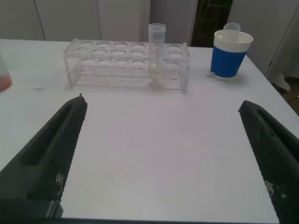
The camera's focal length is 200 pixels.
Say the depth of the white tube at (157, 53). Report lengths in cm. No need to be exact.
38cm
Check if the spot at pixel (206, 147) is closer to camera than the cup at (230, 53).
yes
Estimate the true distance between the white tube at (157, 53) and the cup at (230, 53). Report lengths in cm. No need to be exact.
15cm
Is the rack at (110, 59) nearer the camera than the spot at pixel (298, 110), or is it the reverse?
the rack at (110, 59)
